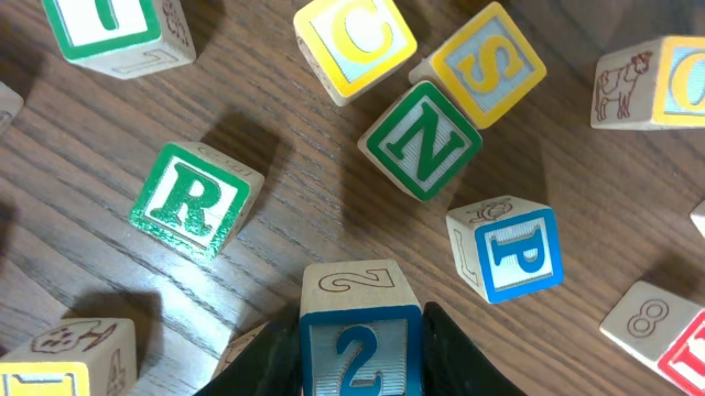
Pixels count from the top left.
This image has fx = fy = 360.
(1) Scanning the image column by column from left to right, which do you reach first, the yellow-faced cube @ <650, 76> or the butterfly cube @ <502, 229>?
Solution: the butterfly cube
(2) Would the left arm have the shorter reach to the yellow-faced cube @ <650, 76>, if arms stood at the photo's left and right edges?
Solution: no
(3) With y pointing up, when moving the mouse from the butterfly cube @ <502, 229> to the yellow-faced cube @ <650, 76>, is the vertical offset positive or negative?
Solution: positive
